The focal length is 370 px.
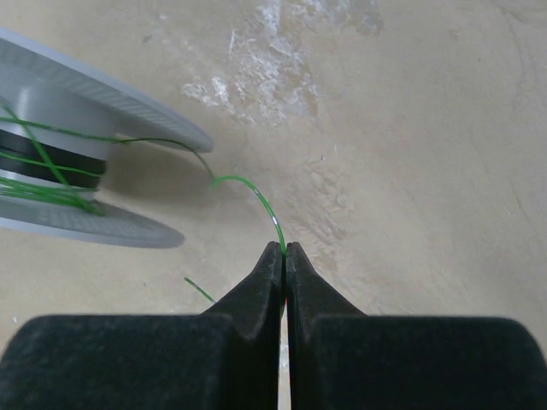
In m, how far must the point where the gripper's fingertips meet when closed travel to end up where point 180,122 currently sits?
0.088

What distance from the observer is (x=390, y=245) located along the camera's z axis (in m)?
0.302

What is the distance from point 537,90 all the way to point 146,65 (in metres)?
0.317

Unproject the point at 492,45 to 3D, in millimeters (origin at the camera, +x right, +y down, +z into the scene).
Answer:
(169, -123, 279)

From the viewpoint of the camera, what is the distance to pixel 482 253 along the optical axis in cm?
29.1

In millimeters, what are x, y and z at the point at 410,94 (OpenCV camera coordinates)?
(109, -88, 291)

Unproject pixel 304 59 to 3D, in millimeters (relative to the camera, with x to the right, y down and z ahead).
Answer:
(26, -118, 302)

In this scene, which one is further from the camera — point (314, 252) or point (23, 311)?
point (23, 311)

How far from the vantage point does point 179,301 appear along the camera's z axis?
0.334 metres

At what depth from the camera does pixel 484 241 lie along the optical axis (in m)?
0.290

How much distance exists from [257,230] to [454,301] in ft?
0.568

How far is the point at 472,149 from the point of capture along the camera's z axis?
28.7 cm

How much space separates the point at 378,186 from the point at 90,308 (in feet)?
0.929

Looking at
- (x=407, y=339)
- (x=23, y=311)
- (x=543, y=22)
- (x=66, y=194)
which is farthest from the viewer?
(x=23, y=311)

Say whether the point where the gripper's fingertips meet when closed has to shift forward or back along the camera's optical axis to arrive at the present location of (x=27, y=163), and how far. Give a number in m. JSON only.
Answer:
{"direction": "forward", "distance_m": 0.035}

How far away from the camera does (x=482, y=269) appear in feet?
0.958

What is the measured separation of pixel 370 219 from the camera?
30.3 centimetres

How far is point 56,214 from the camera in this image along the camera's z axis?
0.175 meters

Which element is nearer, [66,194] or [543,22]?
[66,194]

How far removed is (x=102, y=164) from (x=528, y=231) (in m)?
0.313

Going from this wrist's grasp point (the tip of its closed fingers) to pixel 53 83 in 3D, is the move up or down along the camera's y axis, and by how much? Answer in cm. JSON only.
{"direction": "up", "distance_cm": 7.4}

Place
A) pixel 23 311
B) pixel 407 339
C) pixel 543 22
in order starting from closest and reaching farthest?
pixel 407 339
pixel 543 22
pixel 23 311

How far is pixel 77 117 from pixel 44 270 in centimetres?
22.1

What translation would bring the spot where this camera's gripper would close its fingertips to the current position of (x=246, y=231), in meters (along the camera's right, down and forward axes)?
(-0.027, 0.005, 0.170)

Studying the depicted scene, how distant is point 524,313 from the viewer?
28.9cm

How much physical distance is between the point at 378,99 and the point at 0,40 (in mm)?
243
